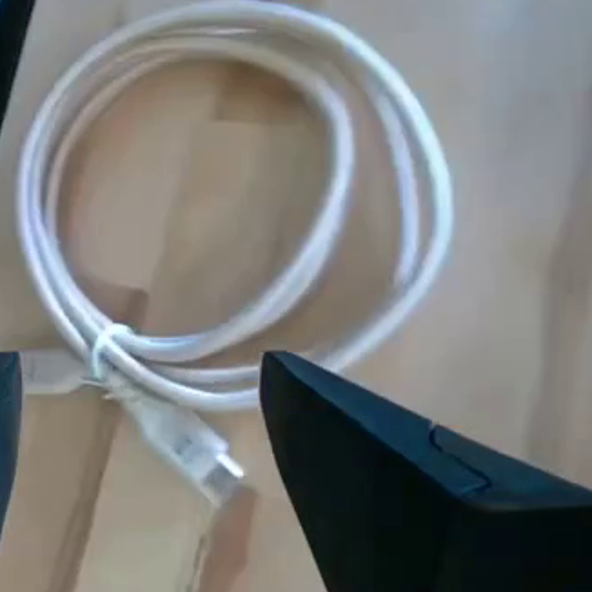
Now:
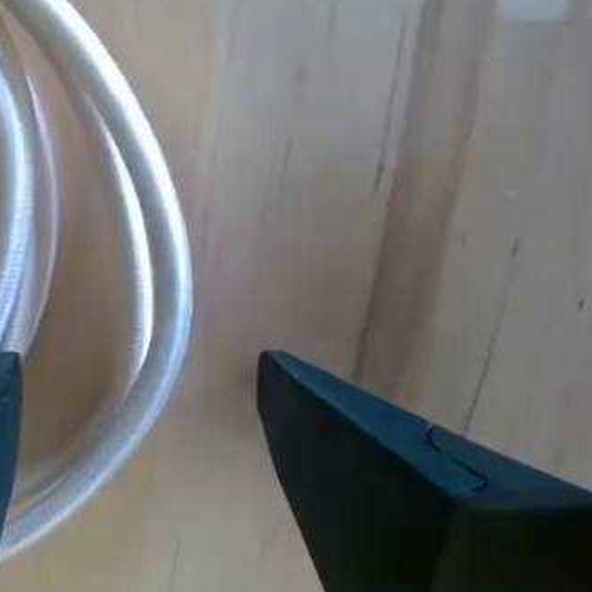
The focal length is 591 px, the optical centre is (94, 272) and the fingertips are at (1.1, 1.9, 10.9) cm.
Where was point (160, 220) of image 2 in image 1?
[436, 214]
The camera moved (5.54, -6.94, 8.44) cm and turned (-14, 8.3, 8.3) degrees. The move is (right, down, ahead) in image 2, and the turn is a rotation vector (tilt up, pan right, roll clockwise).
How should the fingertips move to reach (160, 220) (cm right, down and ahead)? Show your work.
Same point in image 1: (436, 214)
Lens distortion: small
With the camera's turn undone = (436, 214) rotated by (14, -8.3, -8.3) degrees = (325, 28)
Shift in y = 28 - 220 = -192 px
Pixels from centre = 28 - 272 = -244 px
Depth = (focal length · move down - pixels from centre · move ahead) / shift = (591 · (-6.94) - (-244) · 8.44) / (-192) = (-4101.54 - (-2059.36)) / (-192) = -2042.18 / (-192) = 10.6 cm
Right of the camera = (x - centre x) · depth / focal length = (160 - 94) · 10.6 / 591 = 1.2 cm
Down from the camera = (y - centre y) · depth / focal length = (220 - 272) · 10.6 / 591 = -0.9 cm
Offset = (right, down, depth) - fingertips = (1.2, -0.9, 10.6) - (1.1, 1.9, 10.9) = (0.1, -2.8, -0.3) cm
Is that point where the fingertips would close? no
